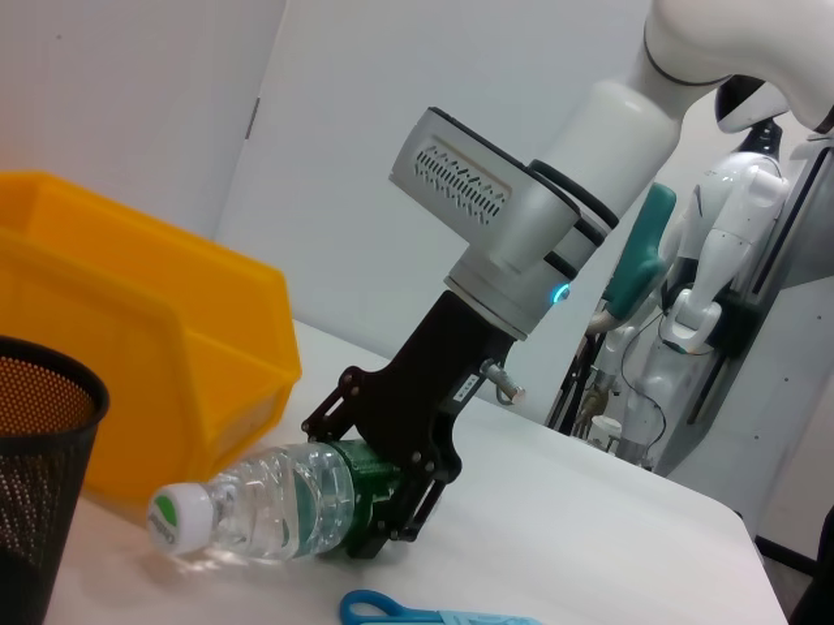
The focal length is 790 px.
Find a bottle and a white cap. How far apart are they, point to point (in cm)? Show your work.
Bottle: at (284, 504), depth: about 41.0 cm
White cap: at (180, 508), depth: about 37.1 cm
Difference in the image plane: about 4.3 cm
Depth difference = 41.0 - 37.1 = 3.9 cm
Straight-line distance = sqrt(difference in the image plane^2 + depth difference^2) = sqrt(4.3^2 + 3.9^2) = 5.8 cm
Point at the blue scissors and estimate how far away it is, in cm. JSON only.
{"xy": [381, 599], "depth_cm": 41.9}
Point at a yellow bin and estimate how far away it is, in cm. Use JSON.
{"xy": [180, 322], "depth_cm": 38.9}
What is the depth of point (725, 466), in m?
1.95
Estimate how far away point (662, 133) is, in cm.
42.6
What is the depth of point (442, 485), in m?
0.45
